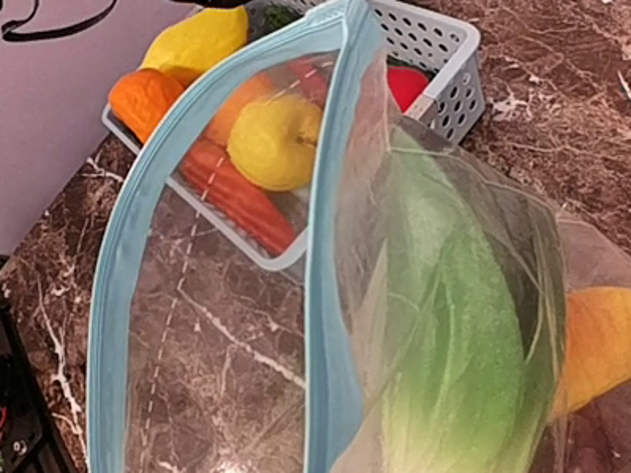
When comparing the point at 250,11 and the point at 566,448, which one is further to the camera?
the point at 250,11

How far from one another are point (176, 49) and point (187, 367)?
0.888 ft

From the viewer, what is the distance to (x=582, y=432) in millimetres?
265

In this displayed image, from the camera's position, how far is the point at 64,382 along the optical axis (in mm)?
464

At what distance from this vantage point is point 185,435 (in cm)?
38.3

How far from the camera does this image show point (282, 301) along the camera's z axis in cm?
39.9

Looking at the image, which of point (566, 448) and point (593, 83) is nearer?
point (566, 448)

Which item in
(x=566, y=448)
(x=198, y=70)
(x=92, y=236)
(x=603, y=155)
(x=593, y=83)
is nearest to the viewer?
(x=566, y=448)

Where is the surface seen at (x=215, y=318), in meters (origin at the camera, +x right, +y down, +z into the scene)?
(-0.078, 0.065, 0.420)

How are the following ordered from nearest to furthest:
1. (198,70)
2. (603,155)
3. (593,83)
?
1. (603,155)
2. (593,83)
3. (198,70)

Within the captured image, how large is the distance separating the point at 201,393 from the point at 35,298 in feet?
0.891

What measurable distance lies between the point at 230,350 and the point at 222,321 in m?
0.025

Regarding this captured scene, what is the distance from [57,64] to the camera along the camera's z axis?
1.886 ft

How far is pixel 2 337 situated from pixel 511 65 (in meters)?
0.573

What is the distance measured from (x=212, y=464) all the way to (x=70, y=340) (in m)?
0.214

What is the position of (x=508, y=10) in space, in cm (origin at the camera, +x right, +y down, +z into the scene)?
(17.2, -20.0, 43.2)

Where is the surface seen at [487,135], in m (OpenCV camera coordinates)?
(0.129, -0.075, 0.387)

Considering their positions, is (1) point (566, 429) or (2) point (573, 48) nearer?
(1) point (566, 429)

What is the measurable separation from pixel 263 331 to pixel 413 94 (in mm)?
199

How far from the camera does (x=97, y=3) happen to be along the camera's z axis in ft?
1.850

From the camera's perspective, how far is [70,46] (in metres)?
0.575

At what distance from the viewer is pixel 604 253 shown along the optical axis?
1.001ft

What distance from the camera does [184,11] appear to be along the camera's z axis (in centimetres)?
64.4
